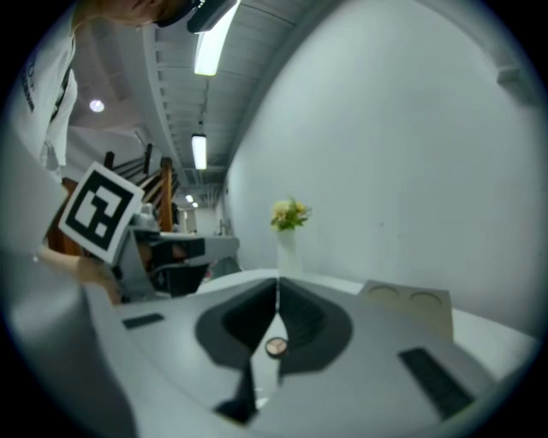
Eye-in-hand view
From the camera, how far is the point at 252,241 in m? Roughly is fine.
1.6
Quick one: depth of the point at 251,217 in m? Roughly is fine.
1.5
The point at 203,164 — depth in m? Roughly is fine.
2.5
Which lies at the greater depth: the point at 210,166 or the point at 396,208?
point at 210,166
